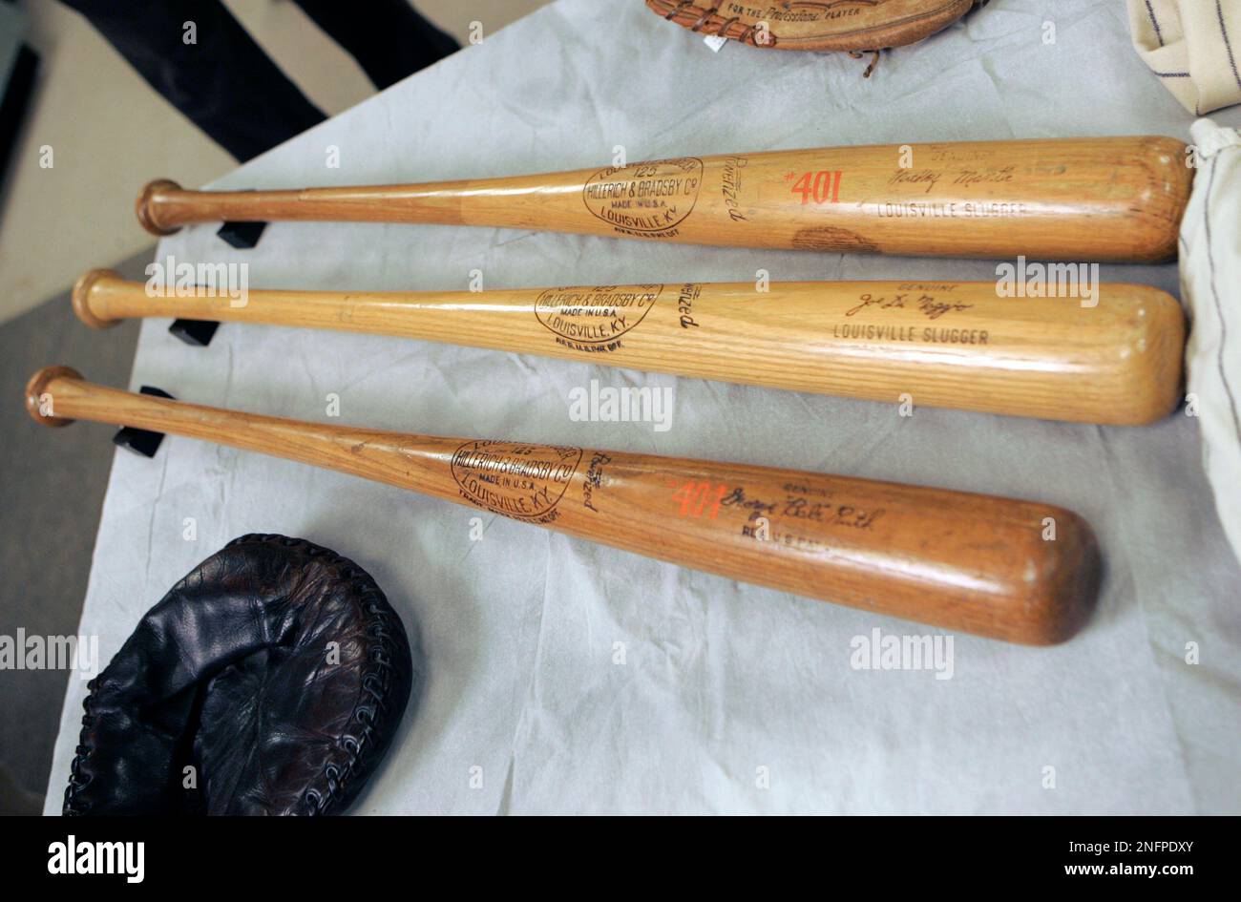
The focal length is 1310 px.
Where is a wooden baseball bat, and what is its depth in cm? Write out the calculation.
Location: (766, 338)
Opposite edges: (73, 293), (1175, 360)
Size in pixels = √((1175 − 73)² + (360 − 293)²) = 1104 px
Real size ≈ 87.0 cm
Depth = focal length × real size ÷ size in pixels = 1310 × 87.0 ÷ 1104 = 103.2 cm
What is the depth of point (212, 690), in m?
1.338
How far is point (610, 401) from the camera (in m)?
1.257
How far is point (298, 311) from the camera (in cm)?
141.3
